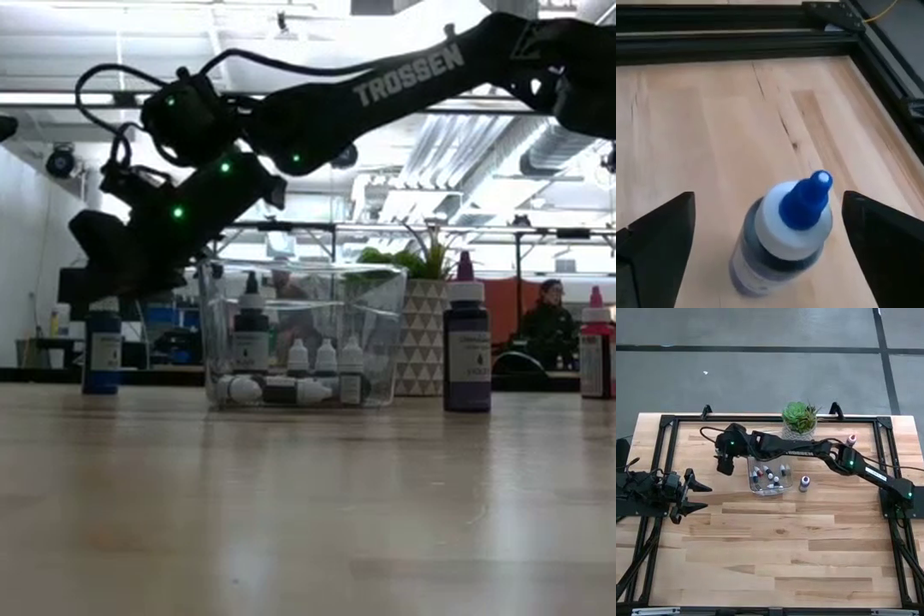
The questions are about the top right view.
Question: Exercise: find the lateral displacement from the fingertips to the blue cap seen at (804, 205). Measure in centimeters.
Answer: 0.9 centimeters right, roughly.

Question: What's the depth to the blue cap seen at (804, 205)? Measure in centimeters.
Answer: That's 9.1 centimeters.

